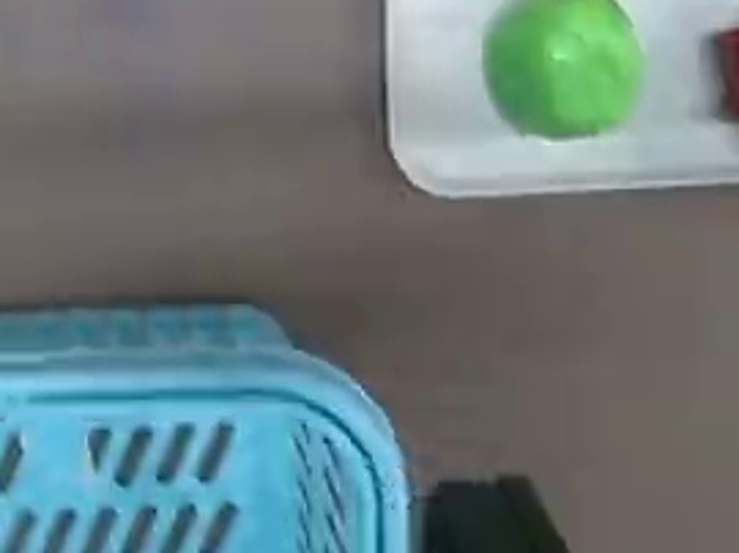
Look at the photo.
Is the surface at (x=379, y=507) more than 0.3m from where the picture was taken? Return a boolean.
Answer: true
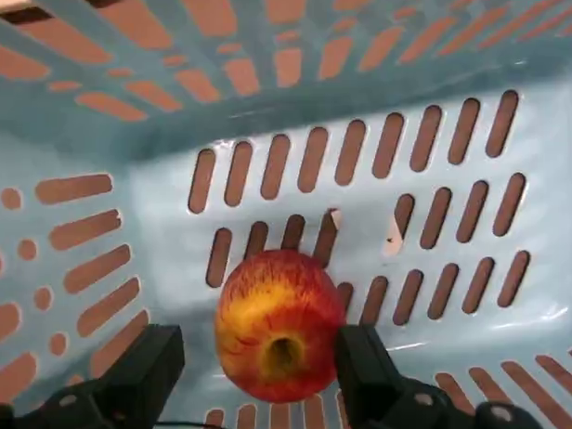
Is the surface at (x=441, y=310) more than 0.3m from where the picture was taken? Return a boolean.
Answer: false
